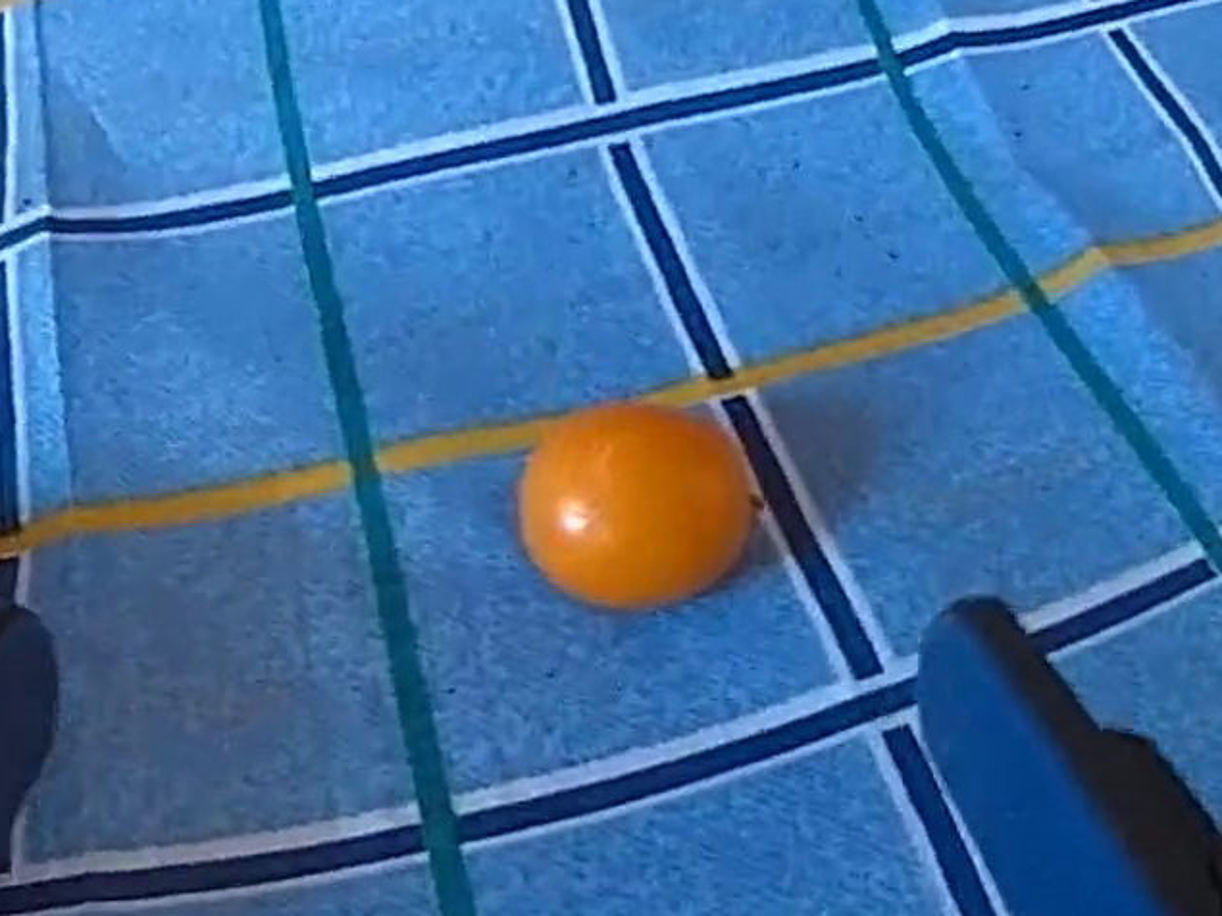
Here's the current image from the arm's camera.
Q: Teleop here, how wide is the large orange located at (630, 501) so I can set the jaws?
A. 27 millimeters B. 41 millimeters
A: B
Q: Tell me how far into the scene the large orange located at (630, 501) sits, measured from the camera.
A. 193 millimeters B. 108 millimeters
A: A
